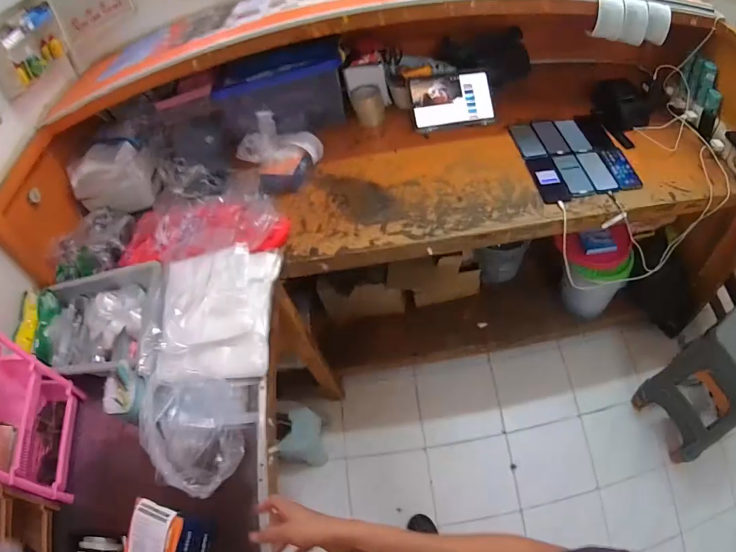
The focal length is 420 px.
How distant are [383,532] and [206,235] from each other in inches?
33.43

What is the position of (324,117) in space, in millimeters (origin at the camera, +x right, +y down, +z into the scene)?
(-146, -511, 1272)

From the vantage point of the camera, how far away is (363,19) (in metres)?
0.892

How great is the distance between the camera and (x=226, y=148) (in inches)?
49.52

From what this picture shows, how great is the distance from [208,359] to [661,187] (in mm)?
1222

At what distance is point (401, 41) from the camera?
1247mm

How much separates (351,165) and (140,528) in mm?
1031

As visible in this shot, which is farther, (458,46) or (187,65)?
(458,46)

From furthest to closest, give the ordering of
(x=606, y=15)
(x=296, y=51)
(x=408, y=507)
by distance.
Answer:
(x=408, y=507) → (x=296, y=51) → (x=606, y=15)

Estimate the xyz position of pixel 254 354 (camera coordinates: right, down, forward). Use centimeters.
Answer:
(-23.0, 15.7, 81.1)

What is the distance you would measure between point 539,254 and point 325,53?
110.5 cm

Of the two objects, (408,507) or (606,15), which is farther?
(408,507)

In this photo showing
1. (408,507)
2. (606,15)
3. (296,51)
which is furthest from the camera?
(408,507)

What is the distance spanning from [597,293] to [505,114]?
27.63 inches

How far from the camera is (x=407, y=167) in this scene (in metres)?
1.122

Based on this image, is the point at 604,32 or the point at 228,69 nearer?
the point at 604,32

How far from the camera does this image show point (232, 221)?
1.051m

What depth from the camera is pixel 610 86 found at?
1118 mm

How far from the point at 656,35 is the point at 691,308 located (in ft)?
3.580

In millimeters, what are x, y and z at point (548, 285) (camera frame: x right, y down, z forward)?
(725, 40, 1573)

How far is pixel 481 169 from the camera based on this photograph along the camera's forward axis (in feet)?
3.528

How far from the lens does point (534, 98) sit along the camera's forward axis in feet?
3.911

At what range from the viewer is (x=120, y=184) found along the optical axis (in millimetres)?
1146
